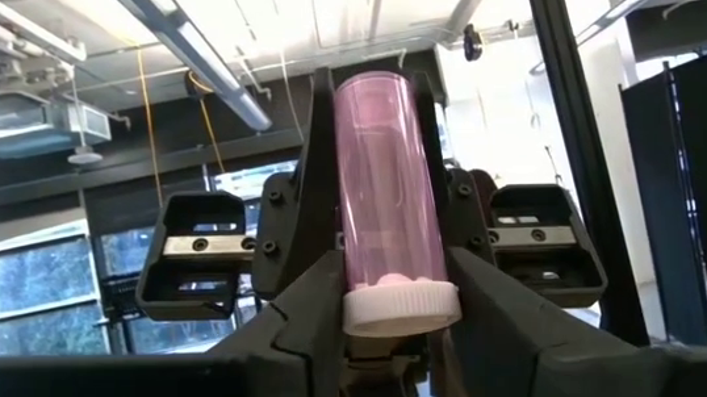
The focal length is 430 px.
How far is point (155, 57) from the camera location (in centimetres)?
364.1

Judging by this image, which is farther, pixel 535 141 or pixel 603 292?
pixel 535 141

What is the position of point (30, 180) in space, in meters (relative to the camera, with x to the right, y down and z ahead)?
(-3.174, -0.175, 4.133)

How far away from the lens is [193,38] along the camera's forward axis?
2470mm

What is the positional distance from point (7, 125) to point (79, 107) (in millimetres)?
547

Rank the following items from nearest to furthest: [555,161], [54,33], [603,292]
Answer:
[603,292] → [54,33] → [555,161]

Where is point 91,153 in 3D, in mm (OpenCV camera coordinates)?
(-2502, -433, 4022)

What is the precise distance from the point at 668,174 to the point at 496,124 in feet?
5.667

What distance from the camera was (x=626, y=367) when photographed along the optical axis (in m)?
0.045

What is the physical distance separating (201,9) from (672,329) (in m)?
3.873

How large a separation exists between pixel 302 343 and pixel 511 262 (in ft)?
0.458

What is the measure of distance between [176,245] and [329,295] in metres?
0.117

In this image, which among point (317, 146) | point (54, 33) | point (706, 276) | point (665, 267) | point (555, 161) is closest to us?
point (317, 146)

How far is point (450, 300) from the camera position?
8.6 centimetres

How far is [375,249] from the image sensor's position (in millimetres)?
88

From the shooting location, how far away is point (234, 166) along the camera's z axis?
4.163 m

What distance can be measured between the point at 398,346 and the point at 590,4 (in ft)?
13.248

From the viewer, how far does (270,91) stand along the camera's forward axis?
4.261 metres

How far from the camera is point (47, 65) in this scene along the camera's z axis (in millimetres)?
3239

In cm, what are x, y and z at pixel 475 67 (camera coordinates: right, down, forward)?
(119.9, -129.0, 418.4)

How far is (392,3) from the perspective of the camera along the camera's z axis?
3.627 meters

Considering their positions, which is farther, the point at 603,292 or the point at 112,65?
the point at 112,65
